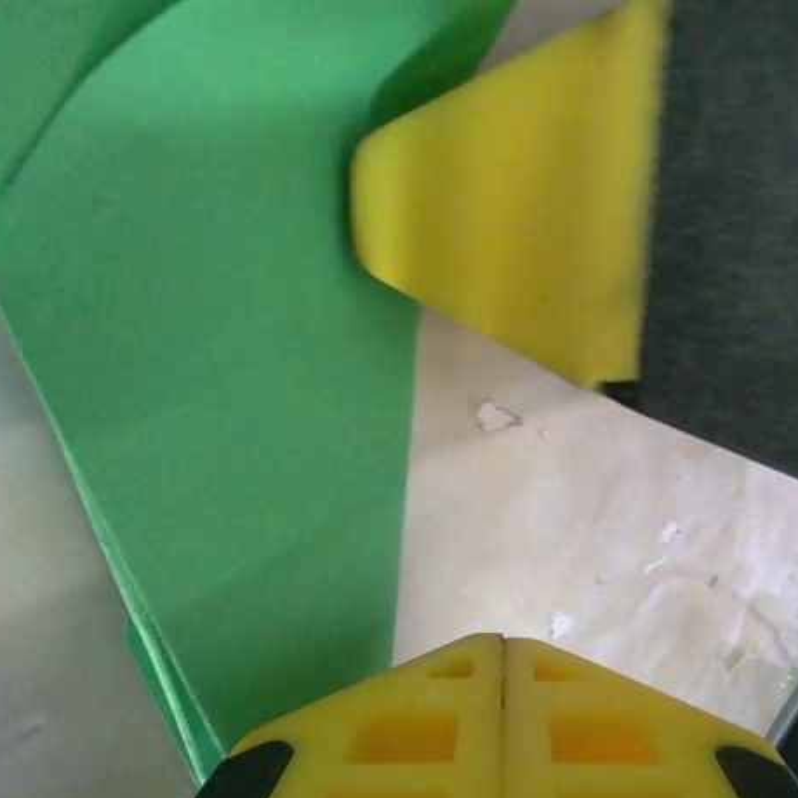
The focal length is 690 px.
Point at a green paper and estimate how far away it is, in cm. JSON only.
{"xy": [218, 357], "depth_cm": 7.7}
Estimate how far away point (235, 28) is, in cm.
6.9
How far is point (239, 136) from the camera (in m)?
0.073
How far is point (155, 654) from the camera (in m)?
0.077
